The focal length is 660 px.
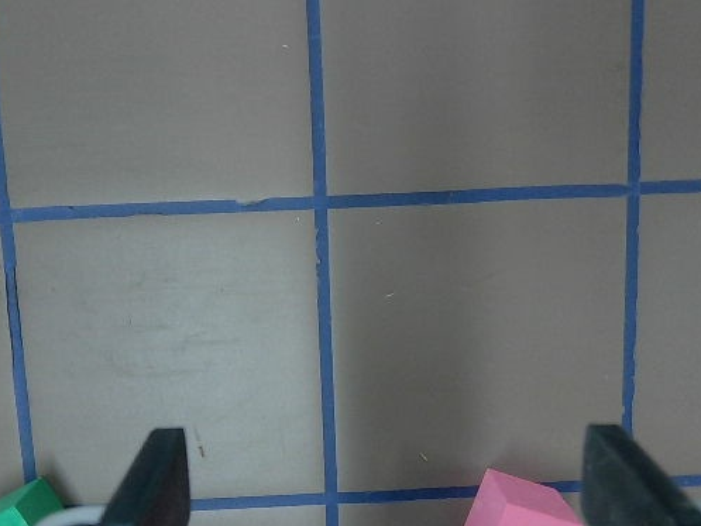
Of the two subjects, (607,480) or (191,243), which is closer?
(607,480)

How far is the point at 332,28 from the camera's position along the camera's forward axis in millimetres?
487

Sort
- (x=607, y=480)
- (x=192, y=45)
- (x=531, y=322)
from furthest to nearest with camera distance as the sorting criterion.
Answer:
(x=531, y=322) > (x=192, y=45) > (x=607, y=480)

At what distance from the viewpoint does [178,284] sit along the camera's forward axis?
1.650 ft

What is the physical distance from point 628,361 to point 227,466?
0.327m

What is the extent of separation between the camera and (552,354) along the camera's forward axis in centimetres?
51.9

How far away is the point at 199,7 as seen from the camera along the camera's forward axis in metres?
0.482

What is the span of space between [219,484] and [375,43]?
362 mm

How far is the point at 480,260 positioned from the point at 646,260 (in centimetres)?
12.9

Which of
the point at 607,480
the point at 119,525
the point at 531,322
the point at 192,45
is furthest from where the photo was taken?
the point at 531,322

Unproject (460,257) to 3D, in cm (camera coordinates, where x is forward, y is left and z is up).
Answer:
(50.9, -8.4, 0.4)

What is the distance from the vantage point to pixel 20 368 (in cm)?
50.5

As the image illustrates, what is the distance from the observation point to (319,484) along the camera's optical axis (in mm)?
524

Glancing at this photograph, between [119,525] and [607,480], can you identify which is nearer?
[119,525]

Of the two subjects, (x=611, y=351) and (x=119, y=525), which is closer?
(x=119, y=525)

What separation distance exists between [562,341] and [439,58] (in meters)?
0.237

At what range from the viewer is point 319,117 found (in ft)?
1.619

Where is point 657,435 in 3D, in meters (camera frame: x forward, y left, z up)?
(0.529, -0.246, -0.138)

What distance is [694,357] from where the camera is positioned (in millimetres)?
523

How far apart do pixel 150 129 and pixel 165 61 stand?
0.165 ft

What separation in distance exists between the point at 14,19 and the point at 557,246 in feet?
1.432

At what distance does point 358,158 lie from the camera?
1.633 feet

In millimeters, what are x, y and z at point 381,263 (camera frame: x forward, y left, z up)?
(507, -24, 0)
